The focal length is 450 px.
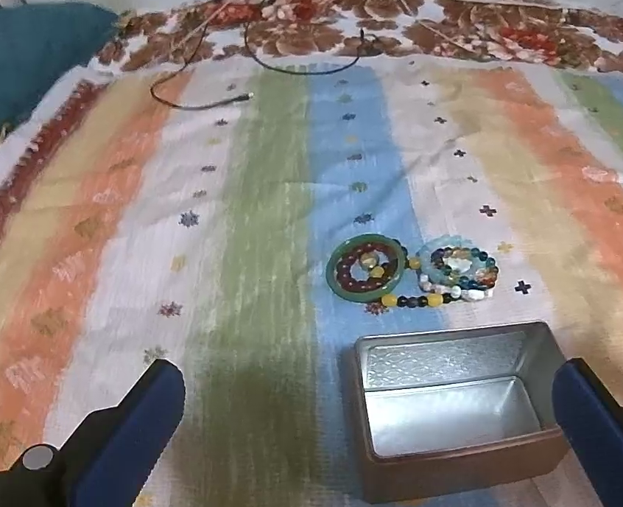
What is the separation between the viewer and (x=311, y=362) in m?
0.351

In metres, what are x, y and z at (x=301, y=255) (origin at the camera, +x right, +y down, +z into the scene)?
(-0.010, 0.002, 0.442)

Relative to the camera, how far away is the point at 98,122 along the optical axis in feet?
2.215

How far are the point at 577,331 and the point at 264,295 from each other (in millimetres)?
285

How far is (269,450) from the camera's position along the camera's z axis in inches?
11.61

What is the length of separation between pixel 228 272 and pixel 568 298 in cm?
32.5

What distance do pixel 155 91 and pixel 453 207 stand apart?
0.562 metres

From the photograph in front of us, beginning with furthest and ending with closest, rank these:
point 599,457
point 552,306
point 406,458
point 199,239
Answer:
point 199,239
point 552,306
point 406,458
point 599,457

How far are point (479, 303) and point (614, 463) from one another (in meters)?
0.334

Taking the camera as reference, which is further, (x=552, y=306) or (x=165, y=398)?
(x=552, y=306)

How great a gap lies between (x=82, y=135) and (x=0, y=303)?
35.0 centimetres

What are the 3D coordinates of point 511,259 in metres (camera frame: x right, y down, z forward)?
(0.200, 0.006, 0.423)

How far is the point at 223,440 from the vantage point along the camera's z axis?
11.81 inches

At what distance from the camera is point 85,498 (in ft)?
0.215

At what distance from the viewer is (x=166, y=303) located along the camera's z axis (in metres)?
0.399

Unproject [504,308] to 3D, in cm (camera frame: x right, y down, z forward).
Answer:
(17.3, 5.1, 38.1)

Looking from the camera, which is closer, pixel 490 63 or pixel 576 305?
pixel 576 305

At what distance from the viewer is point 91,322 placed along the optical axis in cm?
38.2

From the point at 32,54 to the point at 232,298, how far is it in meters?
0.722

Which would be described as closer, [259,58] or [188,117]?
[188,117]

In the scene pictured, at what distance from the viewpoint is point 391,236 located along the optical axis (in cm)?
45.7

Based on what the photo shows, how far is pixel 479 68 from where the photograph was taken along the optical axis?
790mm

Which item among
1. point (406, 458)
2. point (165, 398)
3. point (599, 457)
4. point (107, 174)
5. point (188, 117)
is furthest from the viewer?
point (188, 117)
